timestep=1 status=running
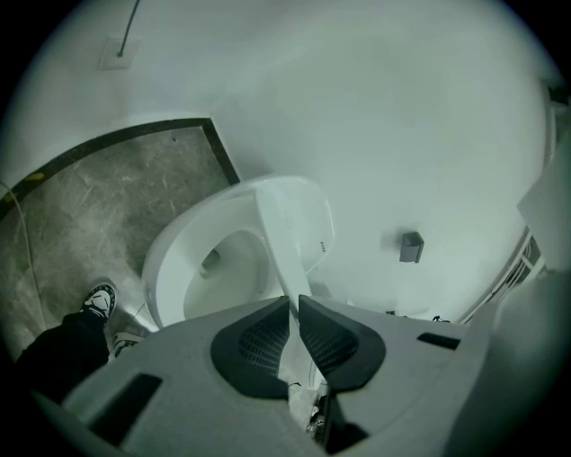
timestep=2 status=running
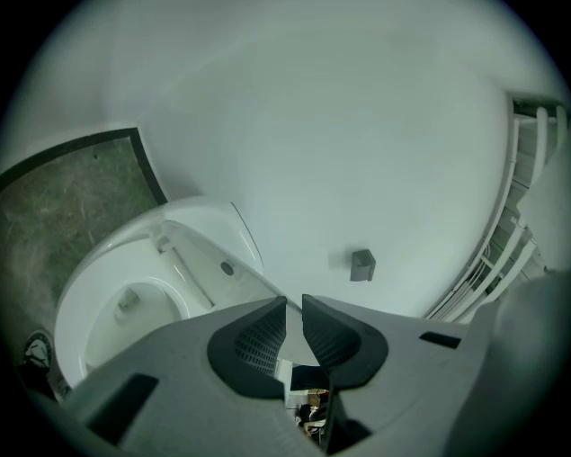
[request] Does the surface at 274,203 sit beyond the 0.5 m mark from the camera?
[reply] Yes.
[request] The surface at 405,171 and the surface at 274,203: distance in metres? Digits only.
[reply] 0.614
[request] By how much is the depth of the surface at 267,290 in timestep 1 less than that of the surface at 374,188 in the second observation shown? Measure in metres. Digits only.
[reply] 0.111
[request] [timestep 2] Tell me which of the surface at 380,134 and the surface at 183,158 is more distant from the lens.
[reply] surface at 183,158
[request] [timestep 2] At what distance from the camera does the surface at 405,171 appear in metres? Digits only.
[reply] 0.457
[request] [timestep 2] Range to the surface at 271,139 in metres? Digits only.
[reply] 0.454
